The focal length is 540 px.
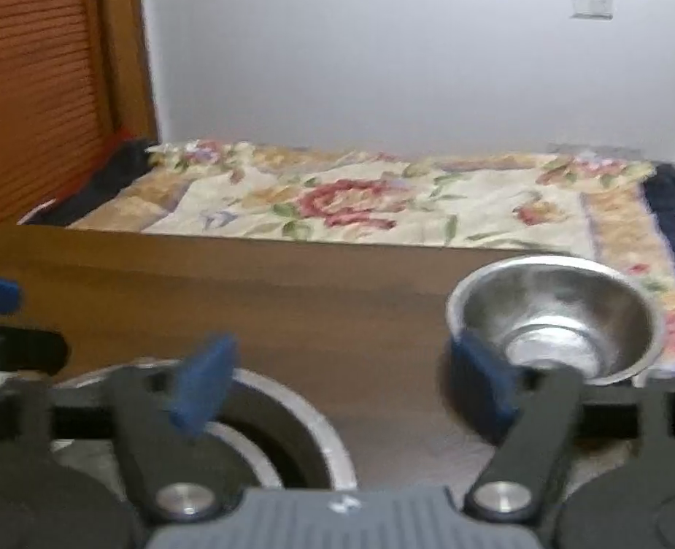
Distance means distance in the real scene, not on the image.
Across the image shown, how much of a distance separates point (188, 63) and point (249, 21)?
35.9 cm

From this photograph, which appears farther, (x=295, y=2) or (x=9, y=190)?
(x=295, y=2)

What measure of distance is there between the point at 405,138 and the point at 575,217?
1.16 metres

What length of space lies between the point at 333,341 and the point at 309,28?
1.94 metres

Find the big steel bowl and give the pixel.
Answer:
(301,413)

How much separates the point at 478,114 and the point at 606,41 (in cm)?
59.8

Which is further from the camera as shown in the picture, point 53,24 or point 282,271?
point 53,24

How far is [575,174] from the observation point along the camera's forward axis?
4.041 feet

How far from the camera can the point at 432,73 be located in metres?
1.96

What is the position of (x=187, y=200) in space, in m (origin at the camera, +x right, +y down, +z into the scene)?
(-0.364, -0.176, 1.264)

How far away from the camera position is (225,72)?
7.118 feet

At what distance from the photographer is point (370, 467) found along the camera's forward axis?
0.25 metres

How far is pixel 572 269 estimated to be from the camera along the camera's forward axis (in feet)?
1.07

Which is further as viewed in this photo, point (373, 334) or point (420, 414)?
point (373, 334)

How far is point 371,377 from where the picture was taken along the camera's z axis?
312 mm

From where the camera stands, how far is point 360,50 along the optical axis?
1983 mm

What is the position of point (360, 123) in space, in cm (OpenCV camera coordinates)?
(9.2, -61.3, 213.5)

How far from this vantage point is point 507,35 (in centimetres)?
181.0
